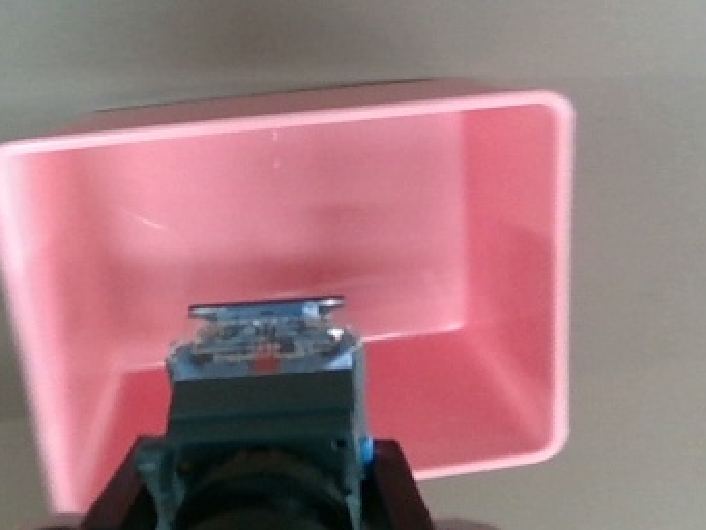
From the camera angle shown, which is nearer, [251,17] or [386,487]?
[386,487]

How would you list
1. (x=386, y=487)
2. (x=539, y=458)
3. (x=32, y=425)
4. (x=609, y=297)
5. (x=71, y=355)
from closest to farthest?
1. (x=386, y=487)
2. (x=71, y=355)
3. (x=539, y=458)
4. (x=32, y=425)
5. (x=609, y=297)

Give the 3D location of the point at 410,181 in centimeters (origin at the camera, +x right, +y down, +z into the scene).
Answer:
(2.0, -2.9, 27.6)

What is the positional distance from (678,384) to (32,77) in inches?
10.51

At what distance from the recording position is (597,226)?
0.973 ft

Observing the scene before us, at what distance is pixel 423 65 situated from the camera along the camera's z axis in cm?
26.4

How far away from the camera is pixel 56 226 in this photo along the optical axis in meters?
0.222

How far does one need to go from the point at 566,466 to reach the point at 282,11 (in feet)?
0.695

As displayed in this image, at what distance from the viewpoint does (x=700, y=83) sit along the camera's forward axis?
283 millimetres

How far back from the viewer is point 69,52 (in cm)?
24.4

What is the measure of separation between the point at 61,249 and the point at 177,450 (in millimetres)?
114

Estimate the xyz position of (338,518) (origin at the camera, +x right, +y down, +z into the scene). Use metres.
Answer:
(-0.002, 0.038, 0.124)

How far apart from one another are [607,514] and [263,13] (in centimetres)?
24.6

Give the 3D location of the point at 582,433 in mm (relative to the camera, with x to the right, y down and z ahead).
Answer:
(91, 67, 329)

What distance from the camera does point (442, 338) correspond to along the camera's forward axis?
29.9 cm

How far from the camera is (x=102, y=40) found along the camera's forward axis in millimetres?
244

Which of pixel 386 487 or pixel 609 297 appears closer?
pixel 386 487

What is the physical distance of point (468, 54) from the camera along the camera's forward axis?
265 mm

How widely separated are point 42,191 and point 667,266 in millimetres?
225

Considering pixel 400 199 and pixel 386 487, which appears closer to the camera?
pixel 386 487

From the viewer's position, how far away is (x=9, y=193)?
0.604ft

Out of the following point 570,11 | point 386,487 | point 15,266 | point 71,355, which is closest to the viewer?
point 386,487

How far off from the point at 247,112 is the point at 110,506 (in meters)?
0.117
